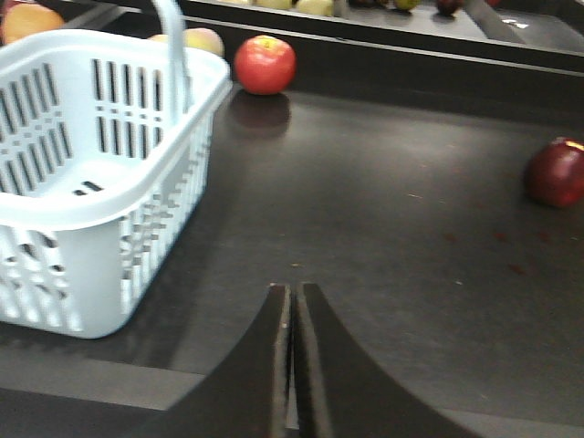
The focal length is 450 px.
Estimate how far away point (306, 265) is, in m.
0.452
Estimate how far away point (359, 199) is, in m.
0.559
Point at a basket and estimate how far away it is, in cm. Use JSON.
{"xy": [92, 265], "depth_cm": 30.2}
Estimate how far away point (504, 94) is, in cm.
85.8
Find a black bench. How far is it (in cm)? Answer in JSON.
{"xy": [383, 237], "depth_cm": 50.3}
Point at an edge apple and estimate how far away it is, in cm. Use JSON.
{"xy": [557, 172], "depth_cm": 54.9}
